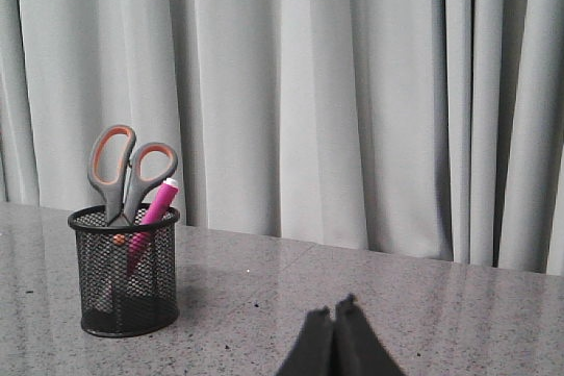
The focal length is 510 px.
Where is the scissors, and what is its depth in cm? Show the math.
Position in the image: (121, 215)
Opposite edges: (93, 148), (147, 192)
Span in pixels = √((147 - 93)² + (192 - 148)²) = 70 px
Actual span ≈ 6.8 cm
Depth = focal length × actual span / span in pixels = 510 × 6.8 / 70 = 49.5 cm
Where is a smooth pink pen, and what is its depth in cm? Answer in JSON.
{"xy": [168, 191], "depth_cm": 46.5}
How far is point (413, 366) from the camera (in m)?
0.403
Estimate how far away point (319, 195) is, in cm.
70.8
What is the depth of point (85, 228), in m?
0.418
